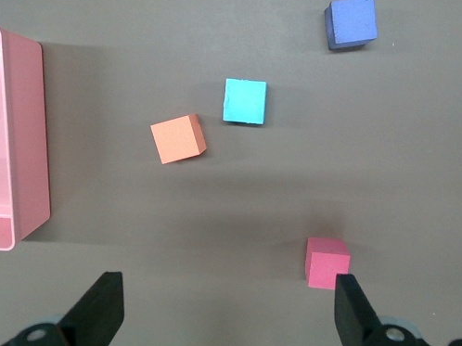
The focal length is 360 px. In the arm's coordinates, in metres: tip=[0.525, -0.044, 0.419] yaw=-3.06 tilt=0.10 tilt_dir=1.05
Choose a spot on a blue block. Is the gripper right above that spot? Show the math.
Blue block: pixel (350, 17)
Spot straight below the gripper: (261, 139)
Error right in the picture ≈ 0.126 m
Error up in the picture ≈ 0.177 m
Picture right, in the arm's axes = (cos(yaw), sin(yaw)) = (cos(-3.06), sin(-3.06)) = (-0.997, -0.082)
Picture up, in the arm's axes = (-sin(yaw), cos(yaw)) = (0.082, -0.997)
Move = error right × picture right + error up × picture up = 0.126 × (-0.997, -0.082) + 0.177 × (0.082, -0.997) = (-0.111, -0.187) m
Goal = tip + move = (0.525, -0.044) + (-0.111, -0.187) = (0.414, -0.231) m
Length of the move = √((-0.111)² + (-0.187)²) = 0.217 m
Lined up (within 0.02 m)? 0.217 ≥ 0.02, so no
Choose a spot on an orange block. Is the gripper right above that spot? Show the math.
Orange block: pixel (179, 137)
Spot straight below the gripper: (261, 139)
Error right in the picture ≈ -0.118 m
Error up in the picture ≈ 0.014 m
Picture right, in the arm's axes = (cos(yaw), sin(yaw)) = (cos(-3.06), sin(-3.06)) = (-0.997, -0.082)
Picture up, in the arm's axes = (-sin(yaw), cos(yaw)) = (0.082, -0.997)
Move = error right × picture right + error up × picture up = -0.118 × (-0.997, -0.082) + 0.014 × (0.082, -0.997) = (0.119, -0.004) m
Goal = tip + move = (0.525, -0.044) + (0.119, -0.004) = (0.644, -0.048) m
Length of the move = √(0.119² + (-0.004)²) = 0.119 m
Lined up (within 0.02 m)? 0.119 ≥ 0.02, so no
